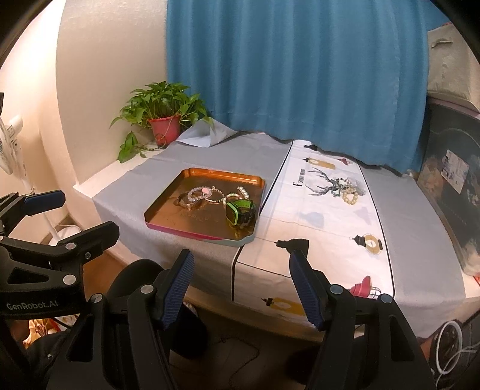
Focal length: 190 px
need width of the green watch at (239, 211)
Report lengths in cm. Approx. 6.2 centimeters.
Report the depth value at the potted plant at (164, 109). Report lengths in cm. Approx. 66.7 centimeters.
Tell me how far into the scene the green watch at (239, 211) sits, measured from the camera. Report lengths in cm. Approx. 36.3 centimeters.
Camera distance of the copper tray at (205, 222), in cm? Approx. 39.0 centimeters.
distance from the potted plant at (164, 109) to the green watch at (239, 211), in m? Approx. 0.609 meters.
